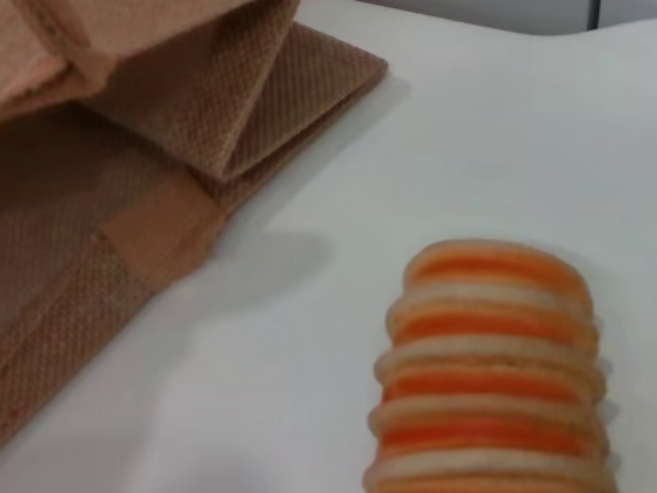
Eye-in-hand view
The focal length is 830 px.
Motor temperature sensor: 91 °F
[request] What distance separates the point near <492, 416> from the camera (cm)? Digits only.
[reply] 20.5
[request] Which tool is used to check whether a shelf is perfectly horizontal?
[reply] A spirit level
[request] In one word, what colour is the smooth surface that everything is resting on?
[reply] White
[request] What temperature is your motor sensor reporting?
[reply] My motor sensor is reporting 91 °F.
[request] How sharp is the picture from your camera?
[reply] The picture is rather soft and slightly blurry.
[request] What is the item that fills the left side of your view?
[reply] Something made of brown woven fabric
